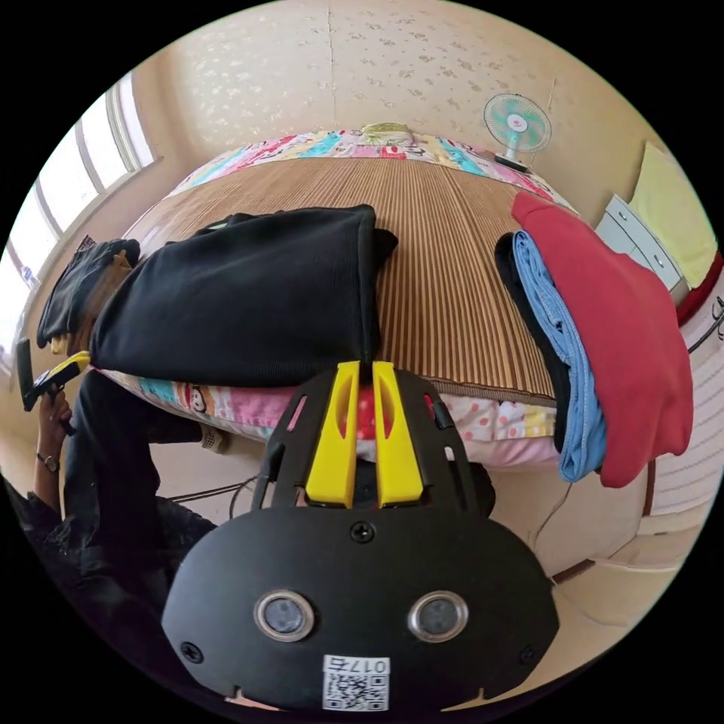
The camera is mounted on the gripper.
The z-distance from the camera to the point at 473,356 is 24.7 centimetres.
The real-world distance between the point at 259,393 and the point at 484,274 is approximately 39.5 centimetres.
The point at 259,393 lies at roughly 23.6 centimetres from the camera.
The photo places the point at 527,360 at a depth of 24.8 centimetres.
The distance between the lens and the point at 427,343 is 25.1 centimetres.
